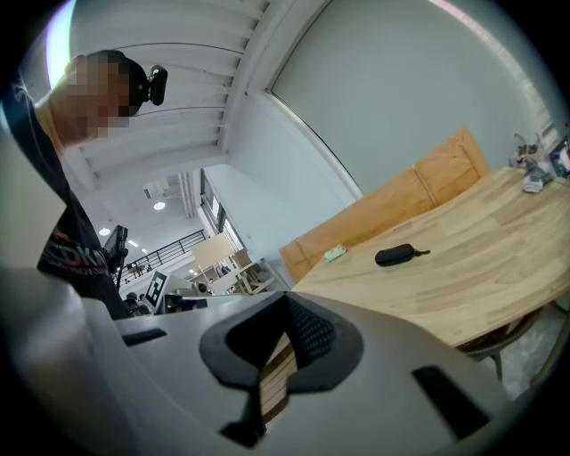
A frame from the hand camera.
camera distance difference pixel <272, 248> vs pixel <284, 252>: 1.1 ft
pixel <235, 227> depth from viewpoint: 8.9 ft
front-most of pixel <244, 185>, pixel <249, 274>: Pixel <244, 185>
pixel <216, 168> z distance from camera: 7.8 ft
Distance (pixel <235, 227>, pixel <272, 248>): 3.9 ft
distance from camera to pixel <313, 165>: 3.4 ft
